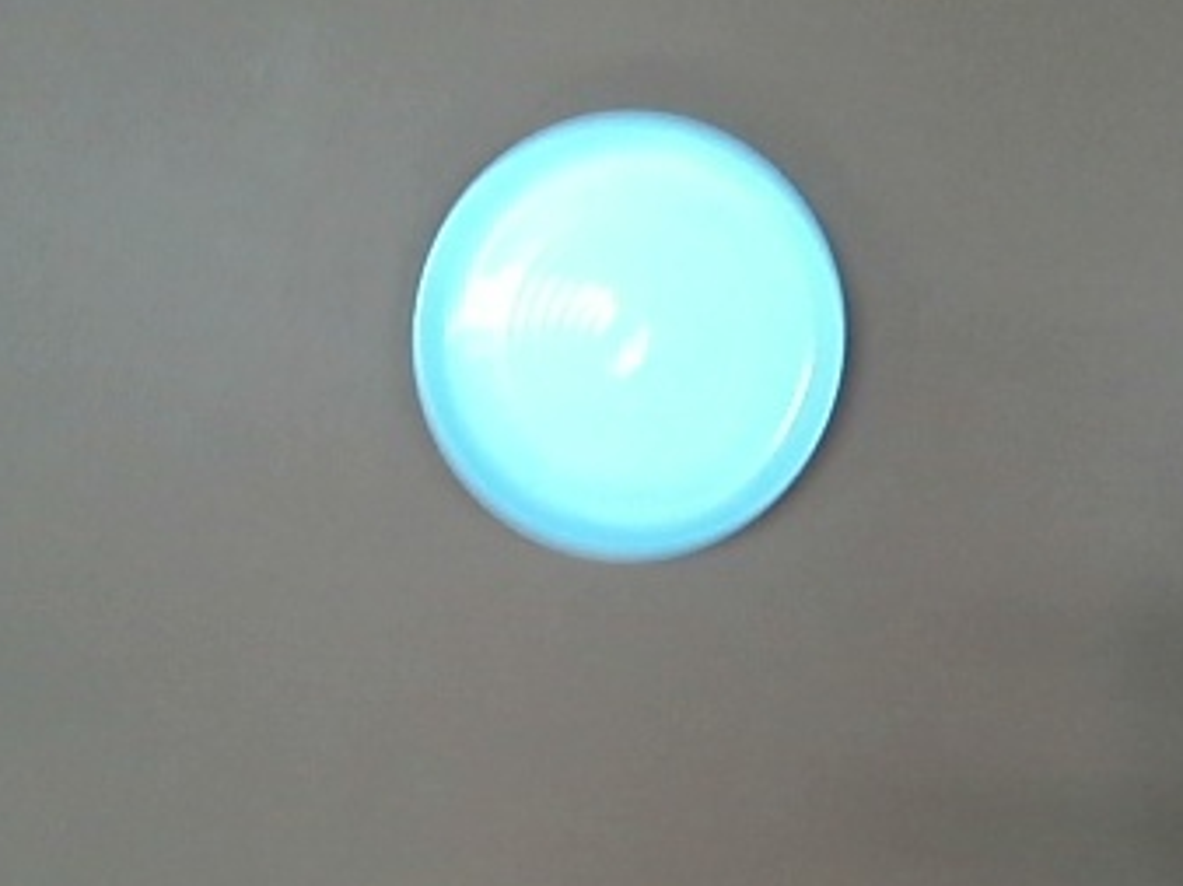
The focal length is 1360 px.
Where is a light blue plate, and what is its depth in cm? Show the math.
Position in the image: (628, 309)
Edge pixels: (628, 113), (628, 558)
Size in the image = 558 - 113 = 445 px
Real size ≈ 18.9 cm
Depth = focal length * real size / size in the image = 1360 * 18.9 / 445 = 57.8 cm
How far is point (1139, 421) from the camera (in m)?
0.60
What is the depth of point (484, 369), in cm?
59.5
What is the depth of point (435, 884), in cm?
63.8
